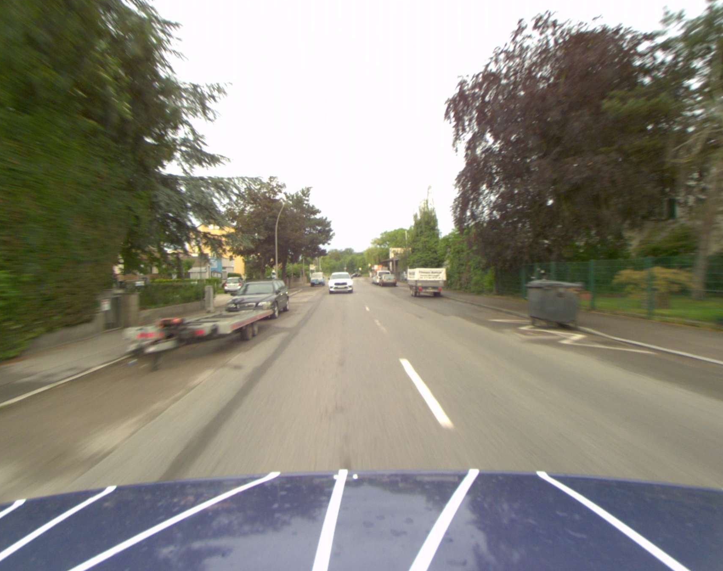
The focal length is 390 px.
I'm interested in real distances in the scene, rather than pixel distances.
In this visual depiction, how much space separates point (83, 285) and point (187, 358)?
10.9 feet

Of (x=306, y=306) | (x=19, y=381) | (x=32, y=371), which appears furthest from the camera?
(x=306, y=306)

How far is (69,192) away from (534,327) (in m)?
12.1

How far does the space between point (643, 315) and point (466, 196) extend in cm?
842

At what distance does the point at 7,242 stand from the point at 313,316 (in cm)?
991

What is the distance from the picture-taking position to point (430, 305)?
762 inches

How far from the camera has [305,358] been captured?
25.0 ft

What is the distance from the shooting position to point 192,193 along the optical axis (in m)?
12.7

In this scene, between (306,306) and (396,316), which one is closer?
(396,316)

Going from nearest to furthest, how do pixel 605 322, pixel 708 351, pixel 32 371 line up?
pixel 32 371
pixel 708 351
pixel 605 322

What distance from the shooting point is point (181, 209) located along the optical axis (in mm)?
12658

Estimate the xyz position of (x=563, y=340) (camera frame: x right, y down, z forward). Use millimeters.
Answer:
(4841, 1312, 9581)

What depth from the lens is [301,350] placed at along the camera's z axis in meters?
8.52

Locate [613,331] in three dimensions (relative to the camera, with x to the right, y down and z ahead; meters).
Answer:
(6.42, 1.17, 10.22)

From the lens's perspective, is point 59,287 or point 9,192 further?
point 59,287

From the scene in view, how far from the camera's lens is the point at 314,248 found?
49.2 m

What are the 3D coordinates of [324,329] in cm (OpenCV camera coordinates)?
(-113, 131, 1157)

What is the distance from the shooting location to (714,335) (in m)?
9.01

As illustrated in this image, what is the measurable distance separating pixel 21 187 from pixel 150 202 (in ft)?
14.5

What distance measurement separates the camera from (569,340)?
9.59 metres

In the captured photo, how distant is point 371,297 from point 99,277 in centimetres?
1711

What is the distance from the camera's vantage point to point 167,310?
14.1 m

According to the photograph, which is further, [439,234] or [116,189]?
[439,234]
